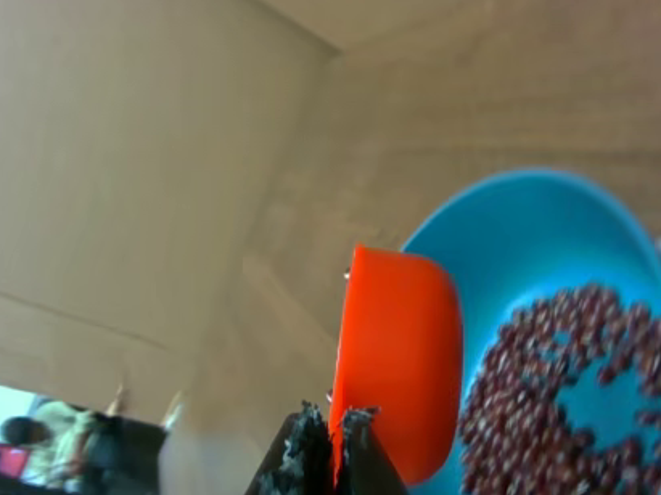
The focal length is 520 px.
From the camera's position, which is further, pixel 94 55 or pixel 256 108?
pixel 256 108

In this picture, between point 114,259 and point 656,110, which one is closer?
point 656,110

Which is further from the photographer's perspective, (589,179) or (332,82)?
(332,82)

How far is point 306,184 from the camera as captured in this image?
30.67 inches

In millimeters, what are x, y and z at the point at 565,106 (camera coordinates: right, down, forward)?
(158, -94, 346)

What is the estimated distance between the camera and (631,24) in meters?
0.32

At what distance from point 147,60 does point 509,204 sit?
30.84 inches

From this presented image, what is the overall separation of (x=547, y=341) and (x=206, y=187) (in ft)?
2.58

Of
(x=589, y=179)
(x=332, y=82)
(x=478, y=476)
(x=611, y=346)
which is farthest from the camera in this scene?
(x=332, y=82)

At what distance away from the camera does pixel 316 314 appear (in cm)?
57.9

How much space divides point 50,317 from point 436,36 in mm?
787

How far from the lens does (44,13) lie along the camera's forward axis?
2.596 ft

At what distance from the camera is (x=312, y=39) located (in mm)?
915

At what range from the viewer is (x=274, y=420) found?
1.893 feet

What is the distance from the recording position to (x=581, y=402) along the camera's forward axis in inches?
8.29

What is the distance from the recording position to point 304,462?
7.2 centimetres

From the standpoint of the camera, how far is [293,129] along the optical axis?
959 millimetres

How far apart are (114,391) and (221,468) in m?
0.41

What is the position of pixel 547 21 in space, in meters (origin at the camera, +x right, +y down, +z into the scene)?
(0.168, -0.175, 0.401)

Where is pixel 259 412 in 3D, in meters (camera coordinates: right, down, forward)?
(-0.084, 0.195, 0.618)

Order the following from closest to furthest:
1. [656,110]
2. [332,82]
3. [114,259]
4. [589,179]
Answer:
1. [656,110]
2. [589,179]
3. [332,82]
4. [114,259]

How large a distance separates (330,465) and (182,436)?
2.918ft

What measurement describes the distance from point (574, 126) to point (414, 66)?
299 millimetres
